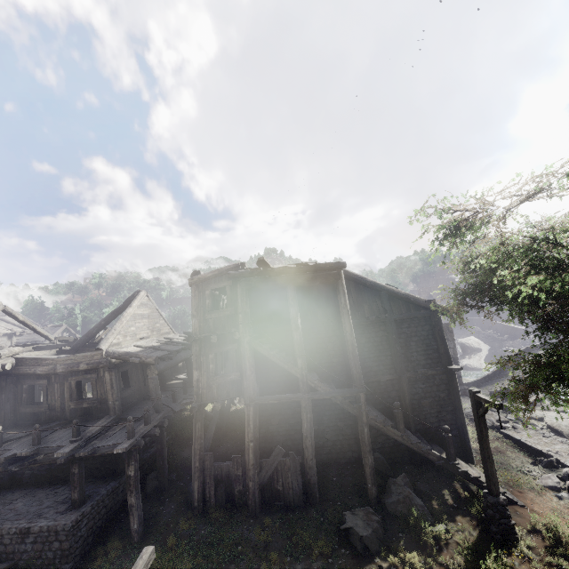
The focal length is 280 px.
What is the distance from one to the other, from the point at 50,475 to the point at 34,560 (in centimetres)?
425

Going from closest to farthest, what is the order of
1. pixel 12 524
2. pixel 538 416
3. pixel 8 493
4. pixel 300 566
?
pixel 300 566
pixel 12 524
pixel 8 493
pixel 538 416

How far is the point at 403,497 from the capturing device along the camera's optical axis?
10.9 m

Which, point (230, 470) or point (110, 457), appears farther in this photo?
point (110, 457)

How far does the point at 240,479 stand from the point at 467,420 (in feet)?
52.4

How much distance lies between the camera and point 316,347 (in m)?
14.5

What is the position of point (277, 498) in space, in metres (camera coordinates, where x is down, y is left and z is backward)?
(8.60, 0.27, -11.45)

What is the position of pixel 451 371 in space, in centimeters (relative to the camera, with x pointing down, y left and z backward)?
(429, -825, -1409)

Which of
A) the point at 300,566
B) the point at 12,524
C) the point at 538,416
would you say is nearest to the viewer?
the point at 300,566

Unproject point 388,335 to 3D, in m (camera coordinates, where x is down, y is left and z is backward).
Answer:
(2.61, -5.33, -14.51)

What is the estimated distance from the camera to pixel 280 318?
14.7 metres

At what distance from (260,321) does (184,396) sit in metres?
6.35

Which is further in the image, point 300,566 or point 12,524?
point 12,524

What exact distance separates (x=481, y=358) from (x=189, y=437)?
49208 millimetres

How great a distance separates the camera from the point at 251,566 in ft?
30.1

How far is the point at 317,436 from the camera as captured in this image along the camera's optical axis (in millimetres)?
13812

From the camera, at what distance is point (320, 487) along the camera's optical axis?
1219cm

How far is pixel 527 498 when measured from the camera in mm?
11742

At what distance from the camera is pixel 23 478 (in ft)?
42.1

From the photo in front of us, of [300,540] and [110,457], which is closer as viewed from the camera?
[300,540]

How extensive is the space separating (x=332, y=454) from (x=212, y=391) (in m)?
6.69

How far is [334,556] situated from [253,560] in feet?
8.77

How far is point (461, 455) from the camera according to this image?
1372 cm
